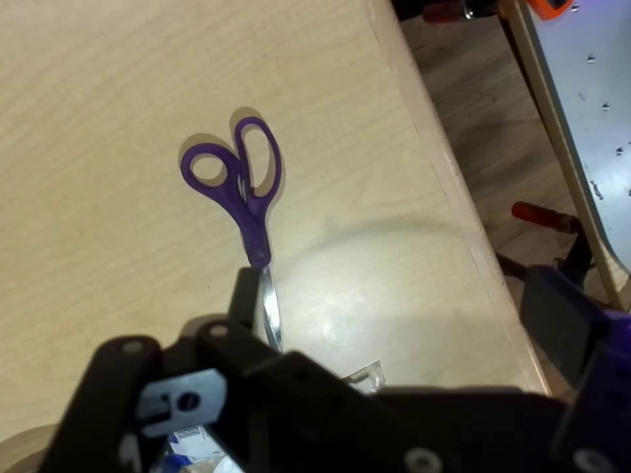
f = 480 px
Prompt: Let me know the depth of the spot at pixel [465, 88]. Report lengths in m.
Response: 1.30 metres

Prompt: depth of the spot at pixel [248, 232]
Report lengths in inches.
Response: 15 inches

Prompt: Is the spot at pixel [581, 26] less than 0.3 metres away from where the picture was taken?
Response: No

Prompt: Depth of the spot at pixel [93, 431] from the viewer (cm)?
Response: 8 centimetres

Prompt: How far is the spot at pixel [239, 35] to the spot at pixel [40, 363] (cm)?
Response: 29 centimetres

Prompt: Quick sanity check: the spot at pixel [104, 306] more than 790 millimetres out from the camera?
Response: No

